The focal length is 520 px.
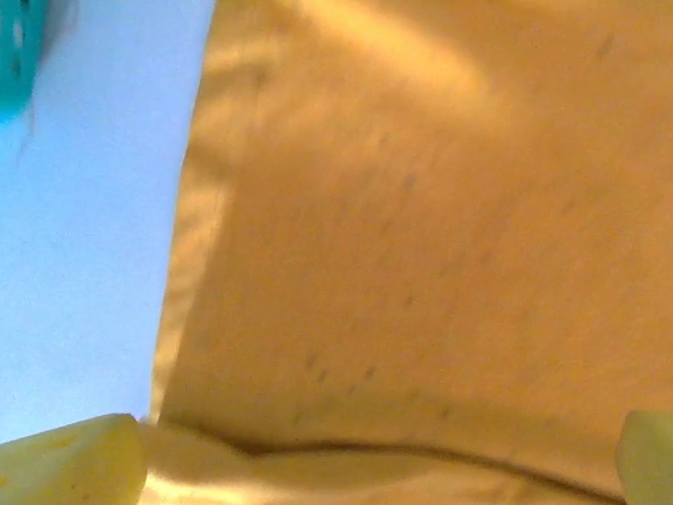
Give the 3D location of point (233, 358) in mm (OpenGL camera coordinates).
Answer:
(-36, -38, -189)

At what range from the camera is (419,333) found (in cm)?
18.3

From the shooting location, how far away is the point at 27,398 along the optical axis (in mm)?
200

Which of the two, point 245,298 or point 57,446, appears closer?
point 57,446

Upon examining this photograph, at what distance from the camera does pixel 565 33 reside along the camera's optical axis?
0.545 feet

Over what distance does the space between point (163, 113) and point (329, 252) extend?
0.074 metres

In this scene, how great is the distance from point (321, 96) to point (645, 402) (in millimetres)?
157

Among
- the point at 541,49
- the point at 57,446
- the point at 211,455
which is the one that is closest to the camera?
the point at 57,446

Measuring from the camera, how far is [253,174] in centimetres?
18.2

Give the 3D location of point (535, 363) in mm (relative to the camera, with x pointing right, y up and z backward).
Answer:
(70, -39, -180)

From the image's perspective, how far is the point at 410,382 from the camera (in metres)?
0.185

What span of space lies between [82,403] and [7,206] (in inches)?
3.00

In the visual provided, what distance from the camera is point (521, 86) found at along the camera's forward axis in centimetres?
17.0

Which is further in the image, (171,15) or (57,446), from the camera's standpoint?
(171,15)

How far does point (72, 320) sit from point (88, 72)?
88 mm

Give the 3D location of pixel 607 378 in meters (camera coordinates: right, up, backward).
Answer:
(0.096, -0.045, -0.178)

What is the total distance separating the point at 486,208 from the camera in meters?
0.175

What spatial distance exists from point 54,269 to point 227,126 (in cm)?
8.1

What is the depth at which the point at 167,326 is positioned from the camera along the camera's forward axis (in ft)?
0.627

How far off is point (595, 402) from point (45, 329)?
20.0 cm

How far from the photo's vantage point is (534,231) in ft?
0.573

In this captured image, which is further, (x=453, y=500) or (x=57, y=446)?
(x=453, y=500)

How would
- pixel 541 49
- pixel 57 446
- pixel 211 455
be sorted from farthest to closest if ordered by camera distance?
pixel 211 455 > pixel 541 49 > pixel 57 446
